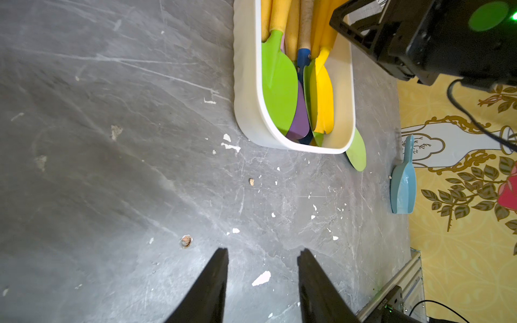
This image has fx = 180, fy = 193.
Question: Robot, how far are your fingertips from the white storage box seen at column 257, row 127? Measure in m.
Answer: Something like 0.105 meters.

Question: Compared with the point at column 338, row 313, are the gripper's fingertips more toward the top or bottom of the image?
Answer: The gripper's fingertips are nearer the top of the image than the point at column 338, row 313.

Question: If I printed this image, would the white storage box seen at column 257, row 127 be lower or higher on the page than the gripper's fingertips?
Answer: In the image, the white storage box seen at column 257, row 127 appears higher than the gripper's fingertips.

